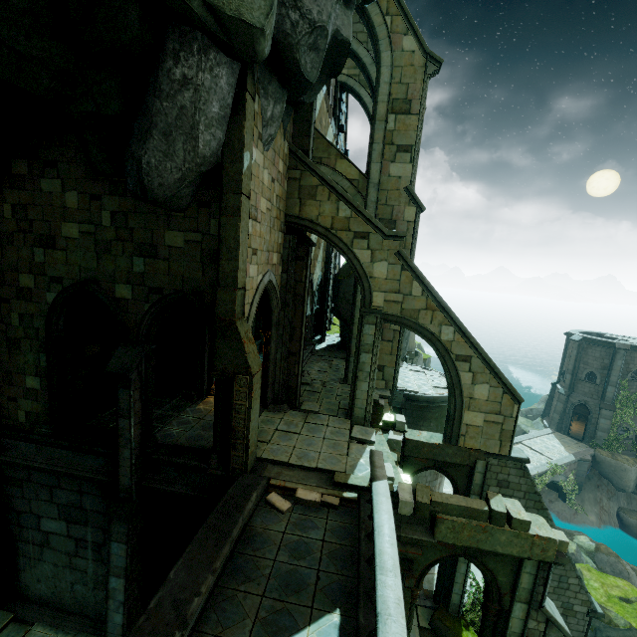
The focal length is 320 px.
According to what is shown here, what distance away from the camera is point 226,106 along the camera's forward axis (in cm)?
775

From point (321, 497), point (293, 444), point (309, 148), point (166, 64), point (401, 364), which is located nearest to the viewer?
point (166, 64)

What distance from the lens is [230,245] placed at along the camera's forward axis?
27.5 feet

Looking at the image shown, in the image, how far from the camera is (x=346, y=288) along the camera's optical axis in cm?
2308

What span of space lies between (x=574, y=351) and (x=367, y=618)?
3494cm

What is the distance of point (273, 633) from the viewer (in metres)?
5.23

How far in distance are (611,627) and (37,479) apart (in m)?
27.2

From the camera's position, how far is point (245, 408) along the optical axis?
351 inches

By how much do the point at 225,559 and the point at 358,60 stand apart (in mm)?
23700

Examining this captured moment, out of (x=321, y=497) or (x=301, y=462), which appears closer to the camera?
(x=321, y=497)

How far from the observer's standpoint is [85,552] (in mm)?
10820

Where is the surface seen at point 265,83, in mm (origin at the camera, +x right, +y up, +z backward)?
(-1409, 6230, -8430)

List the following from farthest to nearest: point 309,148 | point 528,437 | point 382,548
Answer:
point 528,437 → point 309,148 → point 382,548

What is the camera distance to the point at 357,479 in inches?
364

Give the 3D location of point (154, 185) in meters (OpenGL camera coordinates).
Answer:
(-3.97, 3.23, -7.73)

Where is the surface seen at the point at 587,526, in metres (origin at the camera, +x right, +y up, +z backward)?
(22.27, -17.16, -26.34)

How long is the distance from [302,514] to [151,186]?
8950mm

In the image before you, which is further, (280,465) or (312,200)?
(312,200)

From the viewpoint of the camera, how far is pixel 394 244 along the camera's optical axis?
11648 millimetres

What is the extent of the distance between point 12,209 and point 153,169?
5332 millimetres

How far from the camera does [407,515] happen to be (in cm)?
857

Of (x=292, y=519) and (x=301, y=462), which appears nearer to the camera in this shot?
(x=292, y=519)

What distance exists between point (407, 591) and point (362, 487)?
347cm
